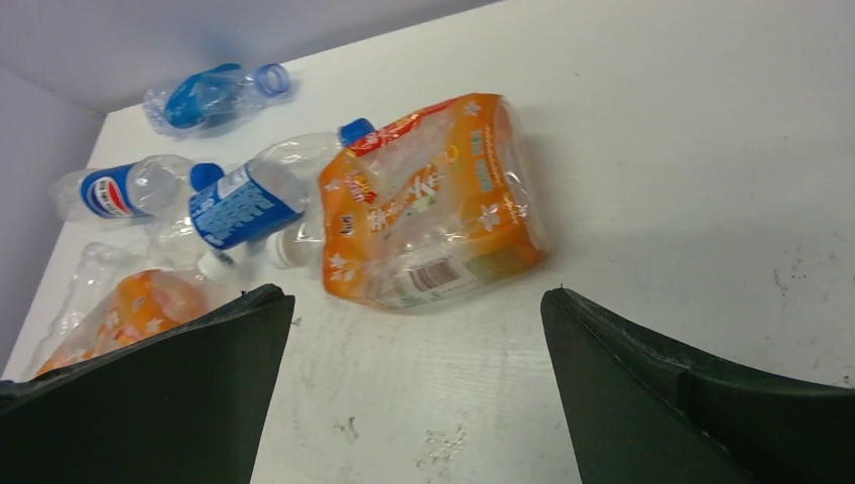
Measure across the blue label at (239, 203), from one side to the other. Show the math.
Actual span ≈ 5.6 cm
Opposite edges: (226, 177), (256, 237)
Span in pixels = sqrt((256 - 226)^2 + (237 - 177)^2) = 67 px
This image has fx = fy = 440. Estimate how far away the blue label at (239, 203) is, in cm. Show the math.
Distance = focal length * actual span / span in pixels = 440 * 5.6 / 67 = 36.8 cm
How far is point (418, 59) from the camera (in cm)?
38.3
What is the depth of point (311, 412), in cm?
31.3
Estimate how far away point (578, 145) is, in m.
0.29
